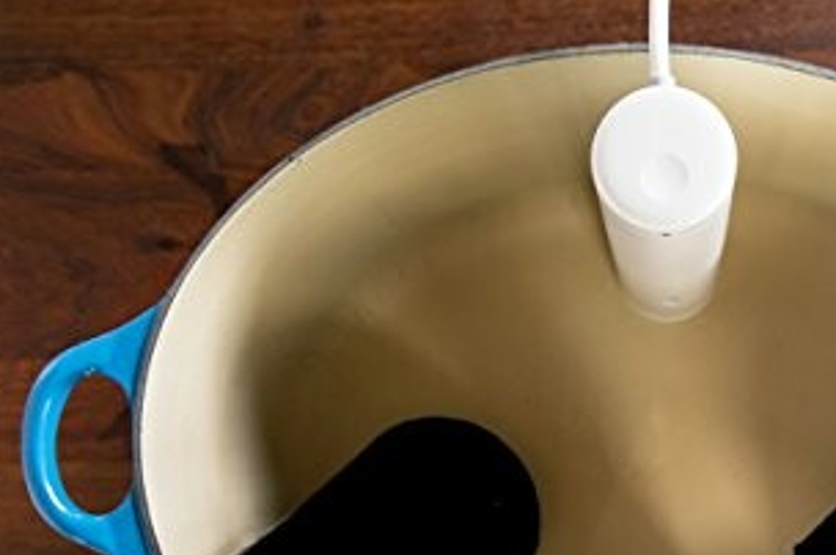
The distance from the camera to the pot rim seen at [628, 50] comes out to 30.2in.
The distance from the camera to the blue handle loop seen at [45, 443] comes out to 30.3in.
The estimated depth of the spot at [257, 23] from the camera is 34.0in.
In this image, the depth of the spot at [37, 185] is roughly 34.3in.
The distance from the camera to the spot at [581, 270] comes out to 34.8in.
